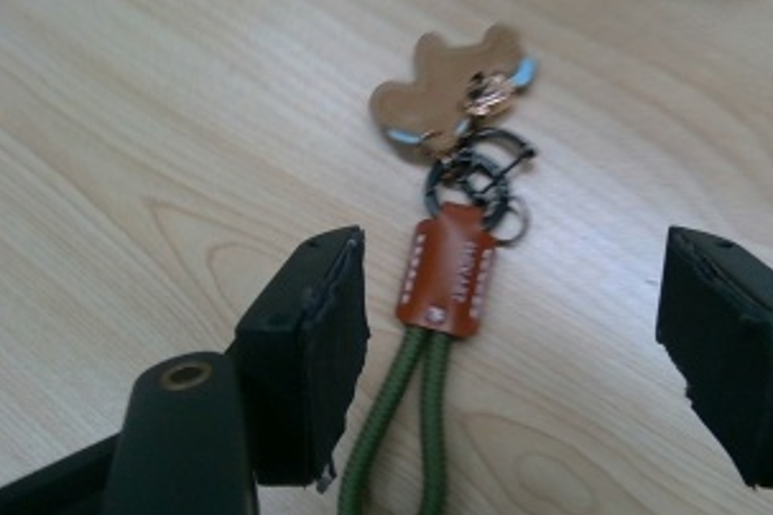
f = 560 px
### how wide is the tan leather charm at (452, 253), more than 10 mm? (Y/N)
Y.

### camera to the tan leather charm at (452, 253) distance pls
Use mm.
167 mm.

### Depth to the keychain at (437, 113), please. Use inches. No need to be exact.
7 in.

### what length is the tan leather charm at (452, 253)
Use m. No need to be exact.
0.04 m.

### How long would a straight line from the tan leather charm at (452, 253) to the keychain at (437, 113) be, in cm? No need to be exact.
5 cm.

